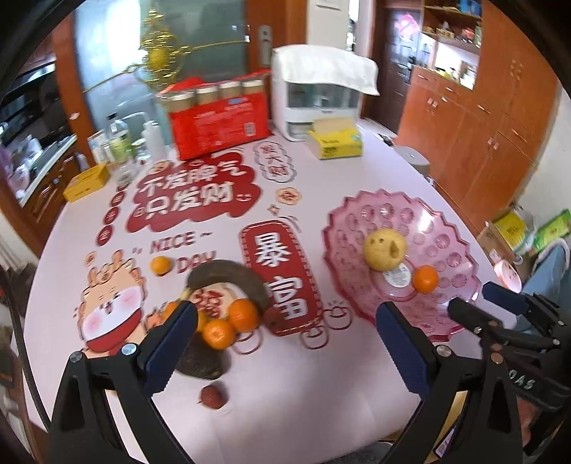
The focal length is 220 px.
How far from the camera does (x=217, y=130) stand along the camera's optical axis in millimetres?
528

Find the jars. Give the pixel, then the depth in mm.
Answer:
(207, 95), 457 mm

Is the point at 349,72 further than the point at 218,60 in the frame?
No

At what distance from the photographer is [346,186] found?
1.567 ft

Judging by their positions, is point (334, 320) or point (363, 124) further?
point (363, 124)

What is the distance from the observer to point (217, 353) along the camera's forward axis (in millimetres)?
257

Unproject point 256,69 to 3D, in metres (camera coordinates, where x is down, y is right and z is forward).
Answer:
(-0.564, -0.090, 0.552)

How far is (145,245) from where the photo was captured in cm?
36.8

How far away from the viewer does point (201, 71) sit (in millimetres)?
517

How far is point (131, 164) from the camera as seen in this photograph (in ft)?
1.645

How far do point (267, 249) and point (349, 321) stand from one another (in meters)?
0.175

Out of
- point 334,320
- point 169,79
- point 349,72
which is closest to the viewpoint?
point 334,320

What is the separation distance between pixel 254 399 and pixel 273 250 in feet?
0.766

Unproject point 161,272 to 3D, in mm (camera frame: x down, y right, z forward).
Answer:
(50, -202, 319)

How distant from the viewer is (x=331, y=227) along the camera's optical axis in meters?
0.310

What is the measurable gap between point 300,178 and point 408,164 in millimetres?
360

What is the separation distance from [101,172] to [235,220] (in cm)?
52.5

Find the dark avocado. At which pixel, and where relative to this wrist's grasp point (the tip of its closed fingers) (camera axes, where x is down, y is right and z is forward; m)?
(200, 361), offset (0.102, -0.096, 0.082)

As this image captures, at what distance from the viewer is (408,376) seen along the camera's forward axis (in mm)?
67
